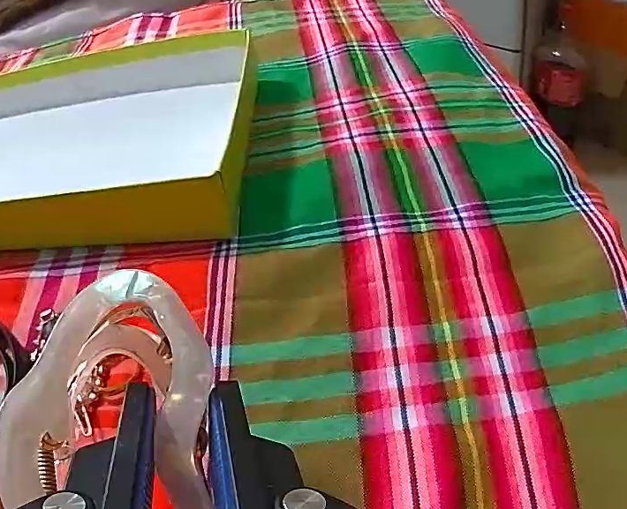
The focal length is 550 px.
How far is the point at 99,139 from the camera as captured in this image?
11.63 inches

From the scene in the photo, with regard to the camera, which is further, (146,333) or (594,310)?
(594,310)

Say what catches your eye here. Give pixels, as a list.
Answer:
- pearly ring (110, 369)

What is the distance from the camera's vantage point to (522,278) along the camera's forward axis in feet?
0.66

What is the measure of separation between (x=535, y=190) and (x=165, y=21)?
33.2cm

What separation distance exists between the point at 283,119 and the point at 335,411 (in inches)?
6.97

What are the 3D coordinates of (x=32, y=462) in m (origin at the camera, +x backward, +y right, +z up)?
(-0.096, -0.056, -0.044)

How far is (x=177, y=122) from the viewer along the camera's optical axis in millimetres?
299

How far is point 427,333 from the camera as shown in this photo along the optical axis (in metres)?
0.19

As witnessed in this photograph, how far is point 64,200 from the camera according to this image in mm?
213

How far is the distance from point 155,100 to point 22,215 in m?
0.13

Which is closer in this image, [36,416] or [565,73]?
[36,416]

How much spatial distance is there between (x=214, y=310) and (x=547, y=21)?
1010 millimetres

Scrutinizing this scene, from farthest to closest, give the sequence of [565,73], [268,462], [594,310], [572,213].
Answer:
[565,73] > [572,213] > [594,310] > [268,462]

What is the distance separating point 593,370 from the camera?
17.2 cm

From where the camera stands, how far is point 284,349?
0.617 feet

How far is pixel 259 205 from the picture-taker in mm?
243

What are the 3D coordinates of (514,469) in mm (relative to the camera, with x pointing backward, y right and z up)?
(-151, 65, -64)
